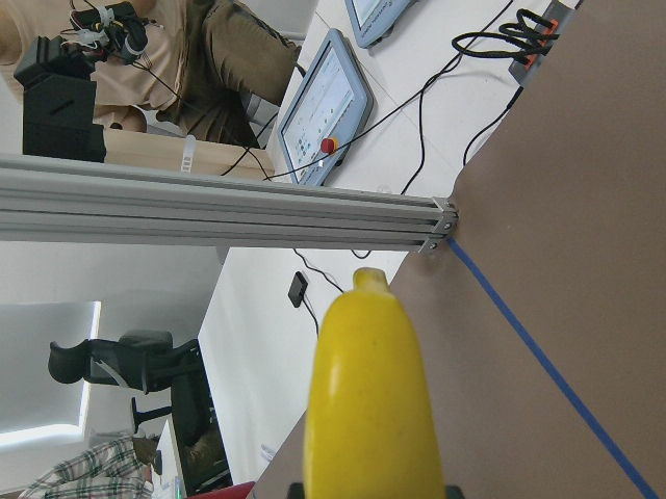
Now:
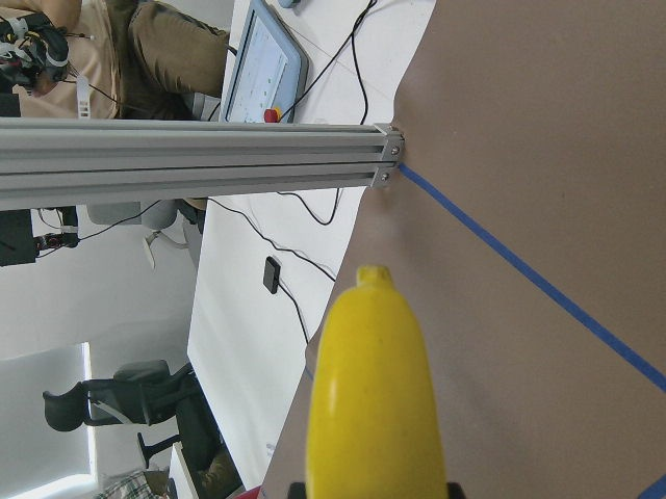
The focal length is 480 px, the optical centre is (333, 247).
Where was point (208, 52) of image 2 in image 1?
[275, 62]
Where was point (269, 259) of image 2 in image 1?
[298, 274]
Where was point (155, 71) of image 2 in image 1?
[221, 69]
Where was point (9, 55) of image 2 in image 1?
[95, 45]
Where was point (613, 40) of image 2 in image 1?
out of view
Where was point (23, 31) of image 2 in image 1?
[109, 20]
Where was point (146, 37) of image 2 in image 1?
[218, 36]
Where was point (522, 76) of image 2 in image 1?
[583, 197]
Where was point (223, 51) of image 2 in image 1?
[290, 64]
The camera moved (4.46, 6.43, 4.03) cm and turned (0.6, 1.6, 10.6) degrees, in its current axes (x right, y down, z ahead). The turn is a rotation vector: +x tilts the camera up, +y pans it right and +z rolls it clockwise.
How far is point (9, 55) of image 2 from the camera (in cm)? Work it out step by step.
Same point in image 1: (95, 45)
Lens distortion: small
Corrected for the turn = (95, 45) rotated by (-0.6, -1.6, -10.6) degrees = (46, 97)
Shift in y = 97 - 55 = 42 px
Pixels from centre = 97 - 247 = -150 px
Depth = (focal length × move down - pixels from centre × move ahead) / shift = (480 × 6.43 - (-150) × 4.03) / 42 = (3086.4 - (-604.5)) / 42 = 3690.9 / 42 = 87.9 cm
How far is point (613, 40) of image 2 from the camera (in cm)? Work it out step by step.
Same point in image 1: out of view, so can't triangulate
Depth ≈ 34.7 cm
